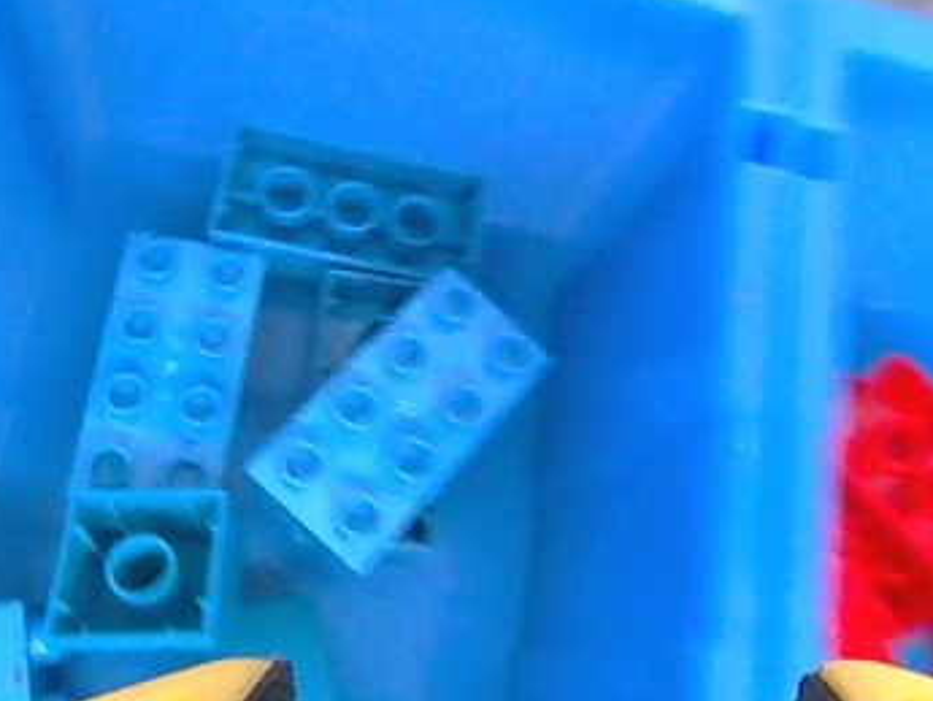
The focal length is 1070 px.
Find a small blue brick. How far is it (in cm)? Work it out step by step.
Position in the image: (369, 450)
Endpoints: (302, 524), (502, 311)
Size in the image = sqrt((502 - 302)**2 + (524 - 311)**2) = 292 px
Real size ~ 6.3 cm
Depth = focal length * real size / size in the image = 1070 * 6.3 / 292 = 23.1 cm
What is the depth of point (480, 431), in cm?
22.9
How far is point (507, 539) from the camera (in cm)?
26.9
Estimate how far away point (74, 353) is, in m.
0.252
